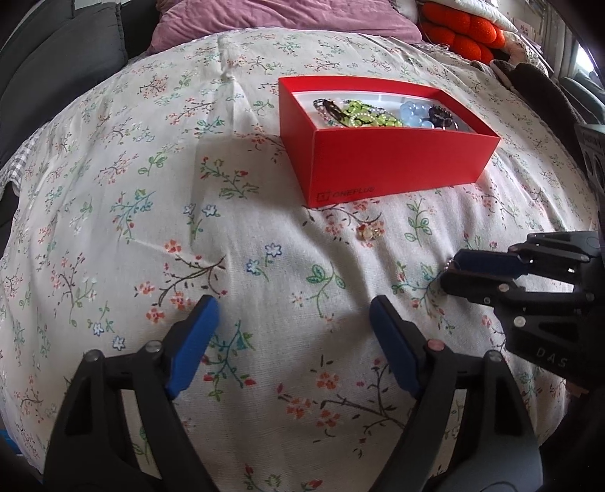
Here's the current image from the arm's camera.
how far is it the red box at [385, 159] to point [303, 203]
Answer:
Roughly 60 millimeters.
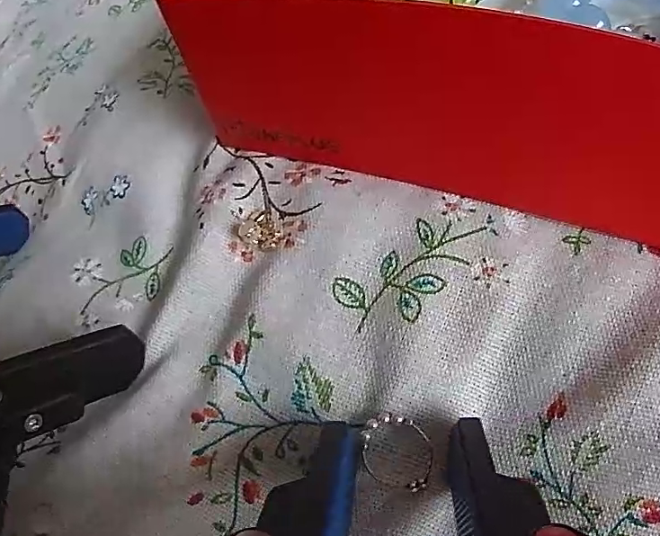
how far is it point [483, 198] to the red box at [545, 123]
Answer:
Roughly 33 millimeters.
